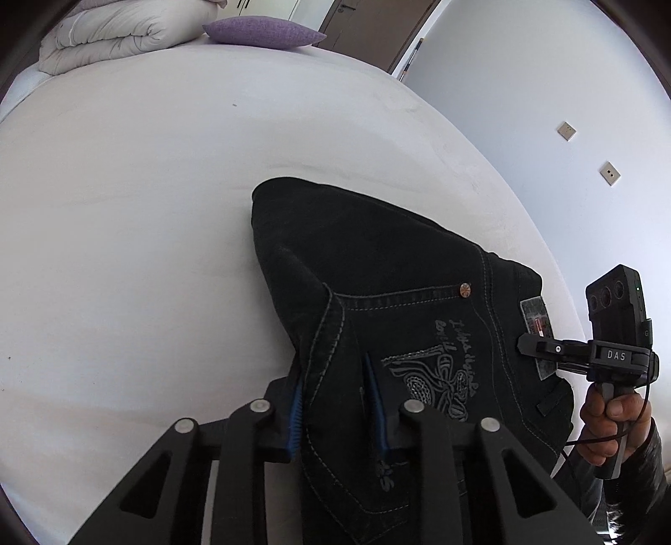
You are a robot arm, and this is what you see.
measured distance the surface at (x=235, y=120) to the surface at (x=122, y=354) = 25.2 cm.
depth to the surface at (x=448, y=361) = 14.2 cm.
less depth (the surface at (x=393, y=398) vs the surface at (x=235, y=120)) = The surface at (x=393, y=398).
distance camera to the surface at (x=212, y=220) = 14.7 cm.
the surface at (x=289, y=396) depth from viewpoint = 8.7 cm.
the surface at (x=266, y=94) observed depth = 28.5 cm.
the surface at (x=122, y=354) depth = 8.9 cm.
